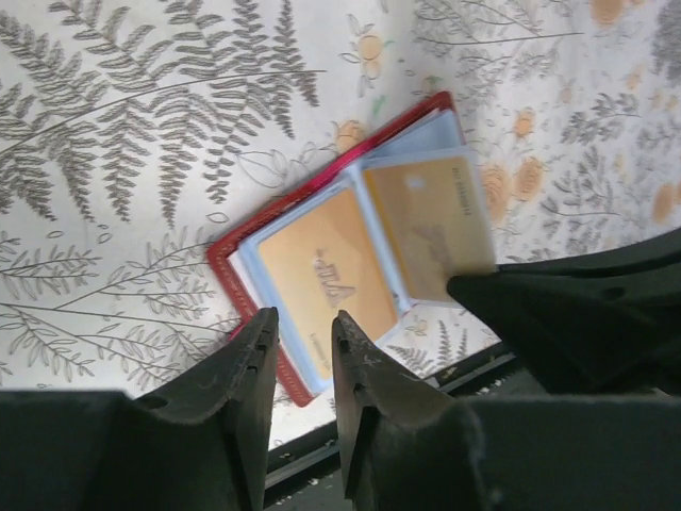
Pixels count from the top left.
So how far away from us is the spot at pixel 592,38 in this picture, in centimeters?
Maybe 32.5 cm.

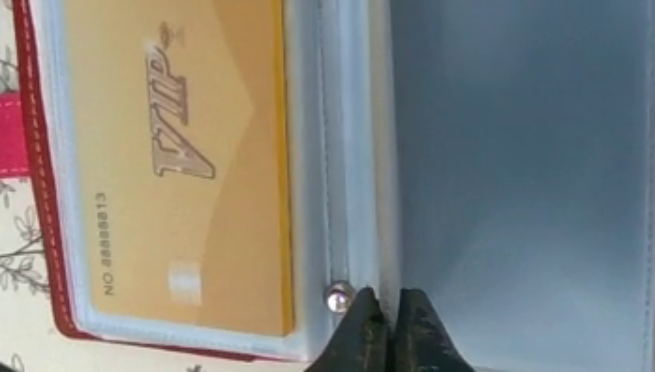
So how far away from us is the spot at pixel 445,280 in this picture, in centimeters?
Maybe 17.6 cm.

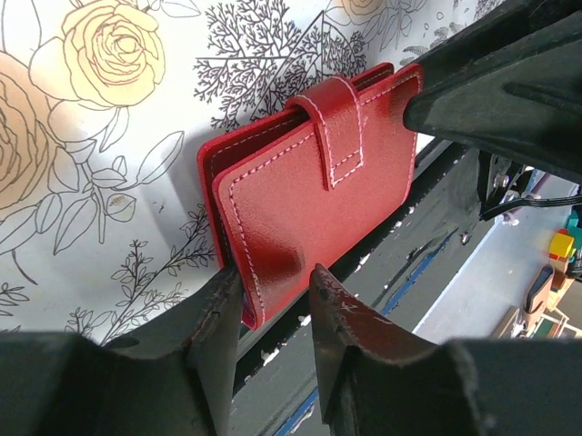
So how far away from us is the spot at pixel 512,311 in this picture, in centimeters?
Maybe 59.3 cm.

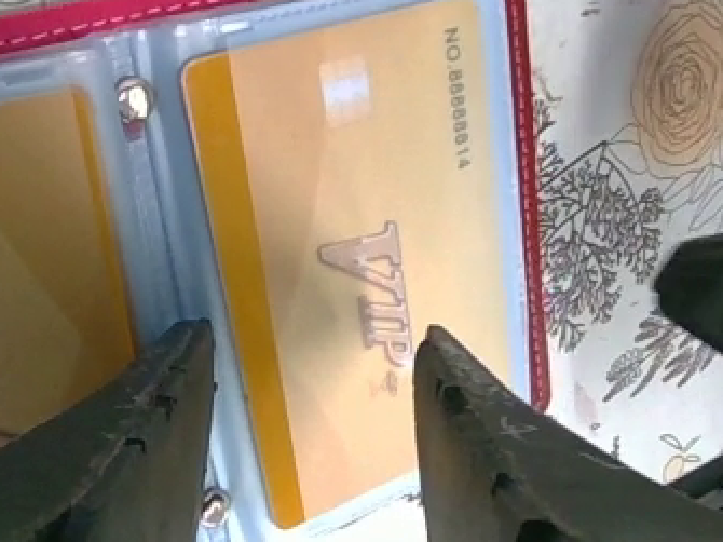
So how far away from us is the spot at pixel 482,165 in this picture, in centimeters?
Maybe 17.8 cm.

